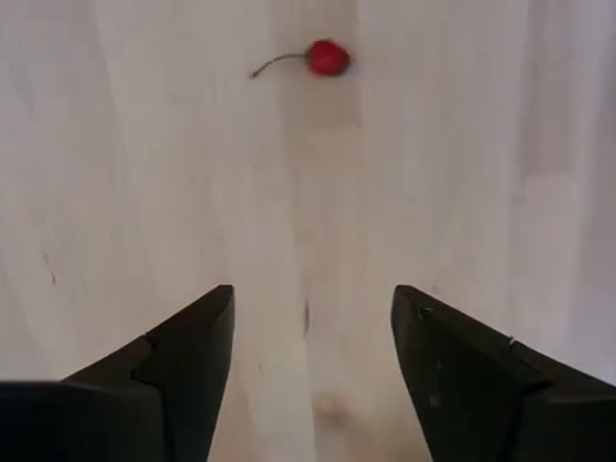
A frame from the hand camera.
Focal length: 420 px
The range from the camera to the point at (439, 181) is 264 millimetres.
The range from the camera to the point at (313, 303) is 282 millimetres.
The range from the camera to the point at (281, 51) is 231 millimetres.
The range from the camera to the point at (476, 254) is 282 millimetres.
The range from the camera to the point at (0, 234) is 248 millimetres.
